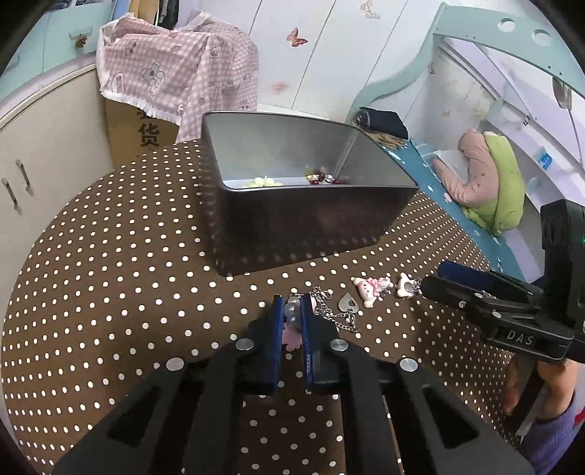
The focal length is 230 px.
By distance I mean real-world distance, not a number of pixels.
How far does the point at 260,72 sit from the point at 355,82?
2.010 feet

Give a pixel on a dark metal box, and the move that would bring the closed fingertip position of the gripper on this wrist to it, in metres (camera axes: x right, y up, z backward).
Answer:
[314,188], offset (0.010, 0.061, 0.026)

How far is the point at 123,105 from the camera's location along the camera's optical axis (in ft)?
1.768

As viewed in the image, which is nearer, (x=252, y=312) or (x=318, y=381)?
(x=318, y=381)

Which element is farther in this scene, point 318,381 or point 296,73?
point 296,73

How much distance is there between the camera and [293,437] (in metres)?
0.088

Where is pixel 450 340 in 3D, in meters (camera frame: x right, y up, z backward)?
(0.139, -0.085, -0.151)

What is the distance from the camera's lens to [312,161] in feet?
0.693

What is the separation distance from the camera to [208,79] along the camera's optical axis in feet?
1.754

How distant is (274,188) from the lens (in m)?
0.095

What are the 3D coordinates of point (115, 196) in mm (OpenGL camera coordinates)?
(-153, 42, -147)

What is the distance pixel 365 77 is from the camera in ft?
3.672

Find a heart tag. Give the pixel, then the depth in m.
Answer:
[347,303], 0.149 m

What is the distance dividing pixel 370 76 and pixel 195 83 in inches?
46.31

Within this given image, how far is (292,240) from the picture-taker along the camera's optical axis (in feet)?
0.441

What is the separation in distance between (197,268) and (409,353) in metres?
0.159

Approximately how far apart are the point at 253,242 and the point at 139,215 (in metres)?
0.102

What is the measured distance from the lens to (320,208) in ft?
0.389

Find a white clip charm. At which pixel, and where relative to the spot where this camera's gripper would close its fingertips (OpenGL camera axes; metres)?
(404, 285), offset (0.091, 0.002, -0.037)

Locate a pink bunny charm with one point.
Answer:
[371, 289]

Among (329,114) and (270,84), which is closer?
(270,84)
